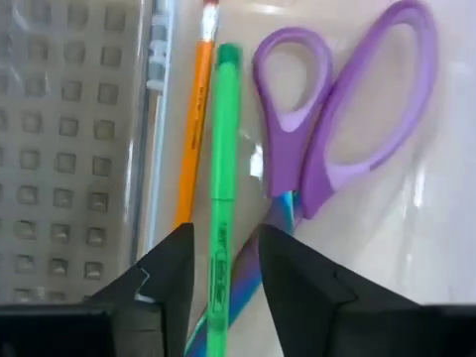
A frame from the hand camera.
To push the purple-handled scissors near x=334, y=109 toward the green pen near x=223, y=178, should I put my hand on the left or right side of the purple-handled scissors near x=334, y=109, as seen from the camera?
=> right
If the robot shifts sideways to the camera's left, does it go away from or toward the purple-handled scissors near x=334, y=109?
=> away from
